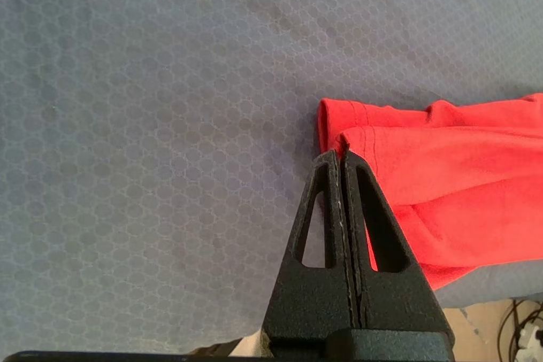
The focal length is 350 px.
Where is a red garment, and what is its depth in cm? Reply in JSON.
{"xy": [515, 184], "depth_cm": 26.7}
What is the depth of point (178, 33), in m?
0.17
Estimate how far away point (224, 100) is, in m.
0.18
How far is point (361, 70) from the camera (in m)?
0.22
